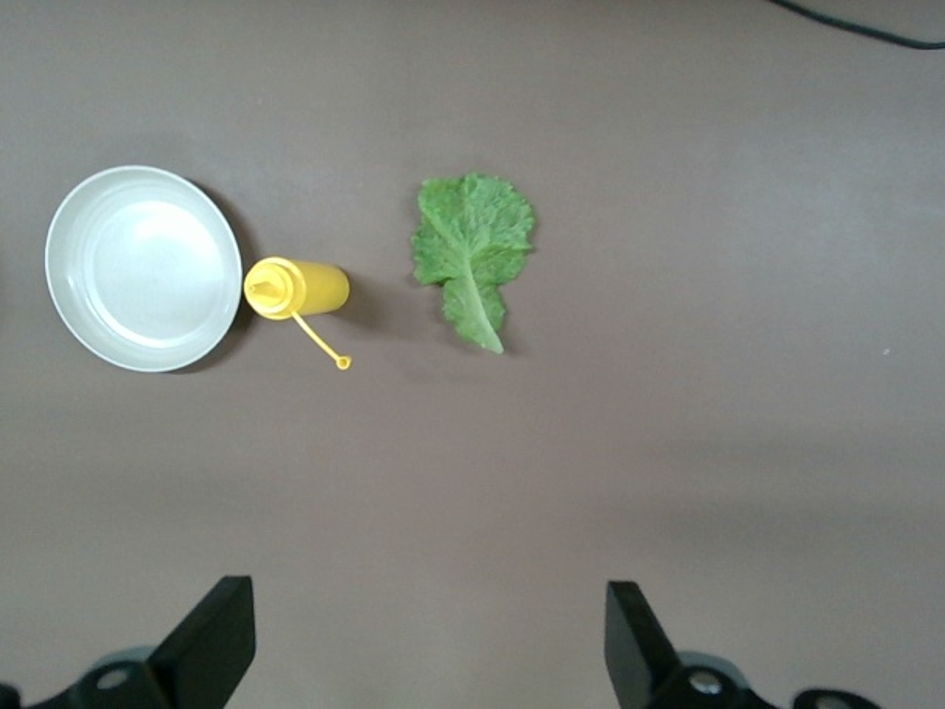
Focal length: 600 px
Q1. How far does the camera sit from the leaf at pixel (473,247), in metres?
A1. 0.567 m

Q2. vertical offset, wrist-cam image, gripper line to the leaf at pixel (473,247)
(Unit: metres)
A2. Up by 0.132 m

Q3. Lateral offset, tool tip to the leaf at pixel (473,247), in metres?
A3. Right by 0.013 m

